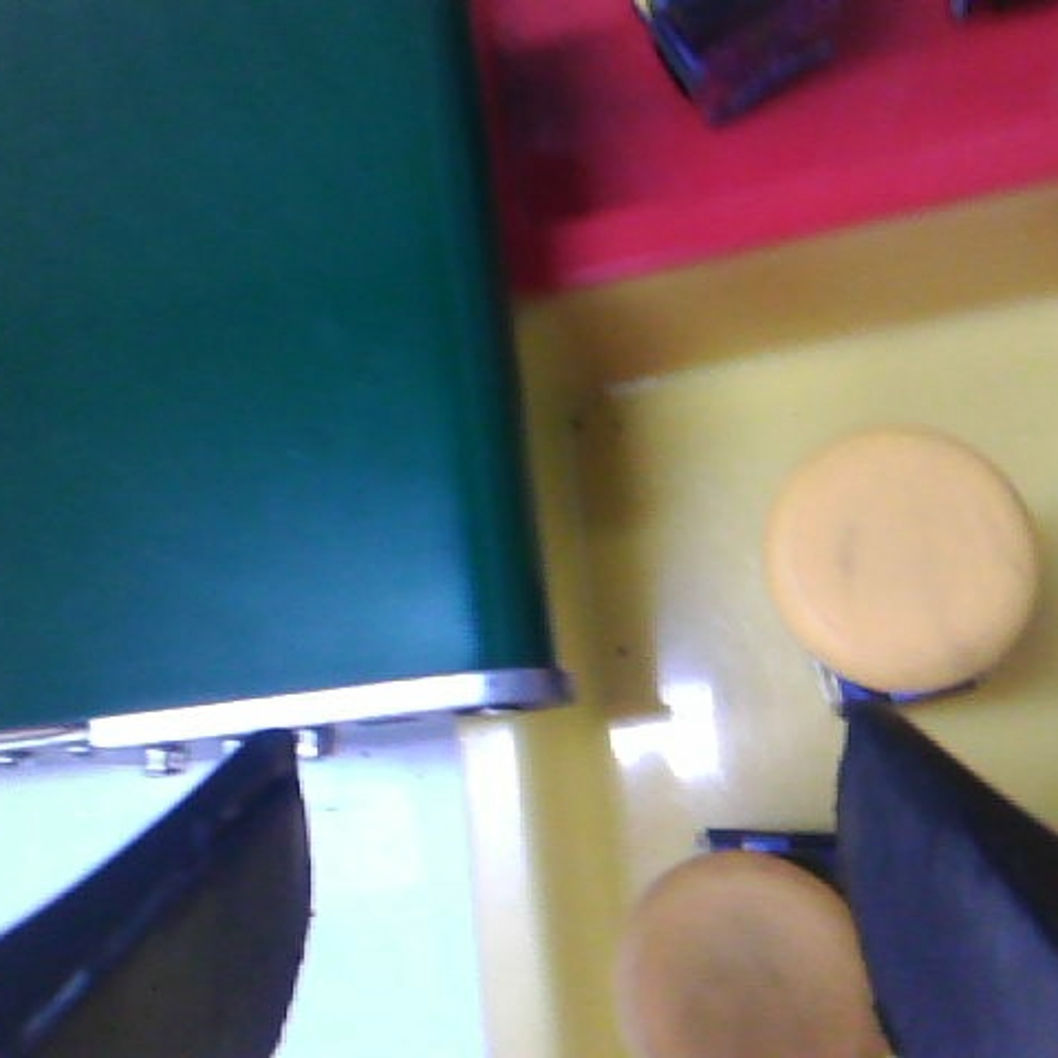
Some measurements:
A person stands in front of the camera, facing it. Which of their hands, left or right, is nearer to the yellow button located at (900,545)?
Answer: left
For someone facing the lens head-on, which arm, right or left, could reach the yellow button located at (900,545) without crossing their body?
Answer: left
